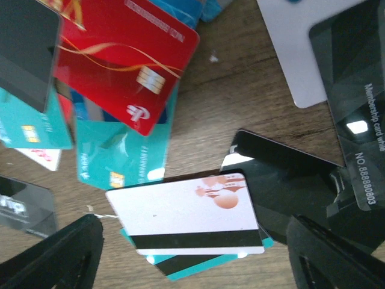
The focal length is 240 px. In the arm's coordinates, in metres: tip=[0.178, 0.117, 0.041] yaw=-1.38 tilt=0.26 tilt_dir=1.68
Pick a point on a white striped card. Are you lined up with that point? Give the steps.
White striped card: at (180, 208)
Where the gripper would land: (210, 185)
Error right in the picture ≈ -0.017 m
Error up in the picture ≈ -0.018 m
Picture right, in the arm's axes = (cos(yaw), sin(yaw)) = (cos(-1.38), sin(-1.38)) = (0.190, -0.982)
Picture up, in the arm's axes = (-sin(yaw), cos(yaw)) = (0.982, 0.190)
Move = error right × picture right + error up × picture up = -0.017 × (0.190, -0.982) + (-0.018) × (0.982, 0.190) = (-0.021, 0.013) m
Target = tip + move = (0.178, 0.117) + (-0.021, 0.013) = (0.157, 0.130) m
Distance to move = √((-0.021)² + 0.013²) = 0.025 m
Lined up (within 0.02 m)? 0.025 ≥ 0.02, so no
